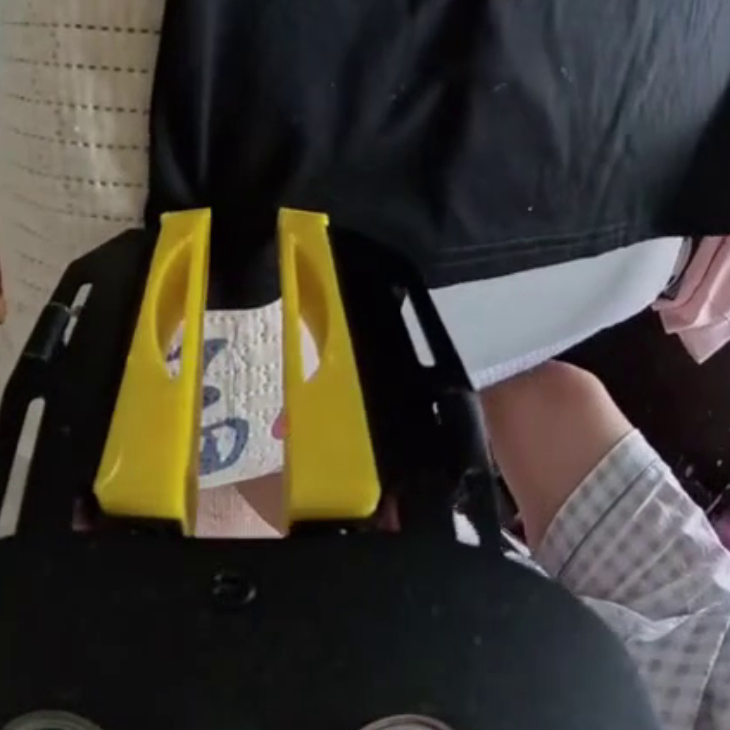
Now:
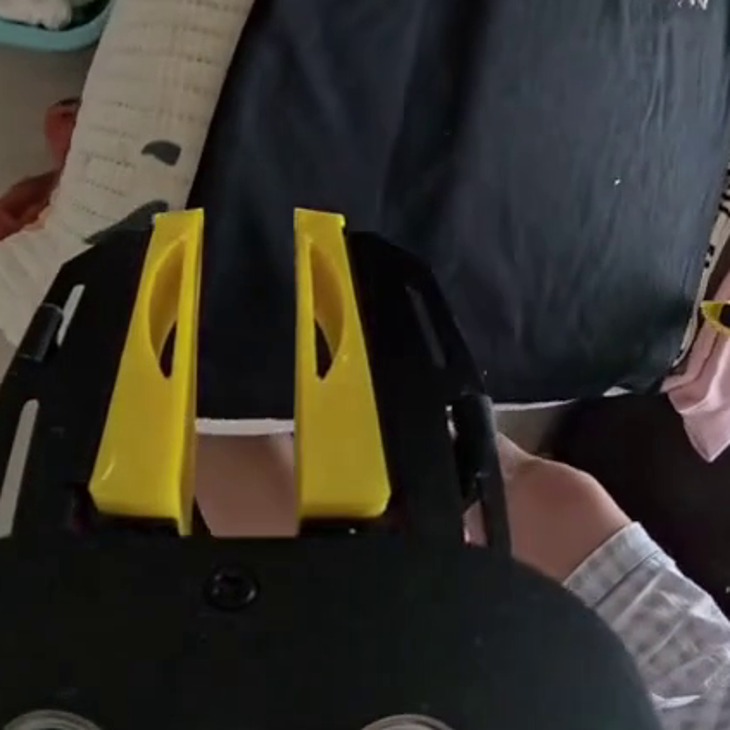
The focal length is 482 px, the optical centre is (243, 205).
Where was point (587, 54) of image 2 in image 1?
[602, 51]
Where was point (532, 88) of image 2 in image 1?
[531, 125]
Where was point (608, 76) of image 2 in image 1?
[623, 66]
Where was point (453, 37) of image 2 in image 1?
[431, 100]
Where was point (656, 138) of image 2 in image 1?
[669, 108]
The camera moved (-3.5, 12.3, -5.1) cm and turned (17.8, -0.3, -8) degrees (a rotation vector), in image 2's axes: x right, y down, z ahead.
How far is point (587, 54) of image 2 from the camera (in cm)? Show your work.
In image 1: (602, 51)
Lens distortion: too large to triangulate
Estimated depth ≈ 28.7 cm
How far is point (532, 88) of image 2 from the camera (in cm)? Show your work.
In image 1: (531, 125)
Lens distortion: too large to triangulate
Estimated depth ≈ 26.9 cm
